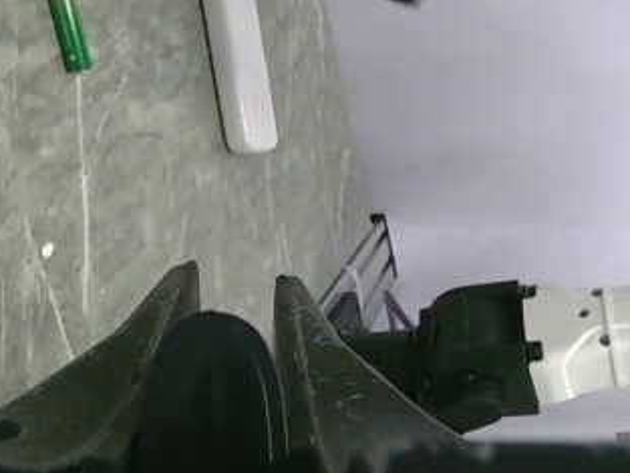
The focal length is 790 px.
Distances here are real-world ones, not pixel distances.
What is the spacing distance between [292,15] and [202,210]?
27.3cm

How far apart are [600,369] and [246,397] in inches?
17.67

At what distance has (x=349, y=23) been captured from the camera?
0.780 meters

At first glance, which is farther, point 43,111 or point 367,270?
point 367,270

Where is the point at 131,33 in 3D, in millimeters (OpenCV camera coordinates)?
(-90, -100, 377)

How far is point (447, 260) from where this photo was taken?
84.0 centimetres

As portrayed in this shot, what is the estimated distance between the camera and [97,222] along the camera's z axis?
0.329 m

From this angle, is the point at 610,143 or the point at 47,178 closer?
the point at 47,178

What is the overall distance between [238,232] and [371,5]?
0.386 m

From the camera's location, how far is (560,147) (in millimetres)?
773

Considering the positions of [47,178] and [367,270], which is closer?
[47,178]

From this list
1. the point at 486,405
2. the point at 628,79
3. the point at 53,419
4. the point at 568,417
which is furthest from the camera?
the point at 568,417

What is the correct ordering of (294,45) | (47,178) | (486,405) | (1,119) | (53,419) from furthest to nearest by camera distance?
(294,45) → (486,405) → (47,178) → (1,119) → (53,419)

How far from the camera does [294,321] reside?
0.117 meters

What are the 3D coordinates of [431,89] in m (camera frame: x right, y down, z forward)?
(0.115, -0.147, 0.785)

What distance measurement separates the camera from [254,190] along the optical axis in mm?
508

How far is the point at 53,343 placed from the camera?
291 millimetres

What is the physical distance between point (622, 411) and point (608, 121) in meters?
0.320

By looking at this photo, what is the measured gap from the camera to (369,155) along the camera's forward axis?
0.822 m

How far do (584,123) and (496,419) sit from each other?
36.4 cm

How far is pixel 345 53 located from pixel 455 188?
177mm

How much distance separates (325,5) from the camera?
29.37 inches

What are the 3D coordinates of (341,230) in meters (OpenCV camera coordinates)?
(0.022, -0.006, 0.694)
